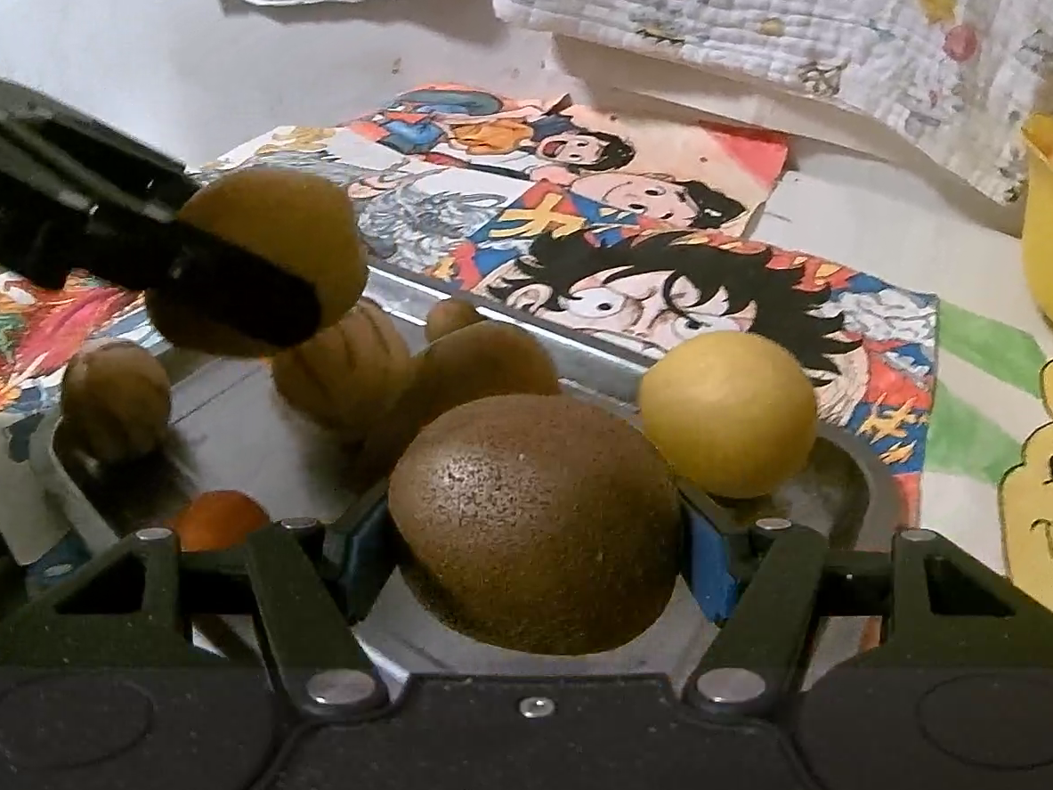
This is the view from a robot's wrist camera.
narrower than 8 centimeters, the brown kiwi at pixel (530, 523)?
Yep
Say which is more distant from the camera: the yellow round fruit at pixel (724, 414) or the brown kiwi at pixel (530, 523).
The yellow round fruit
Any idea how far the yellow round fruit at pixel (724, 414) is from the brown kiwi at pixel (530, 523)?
10.8 centimeters
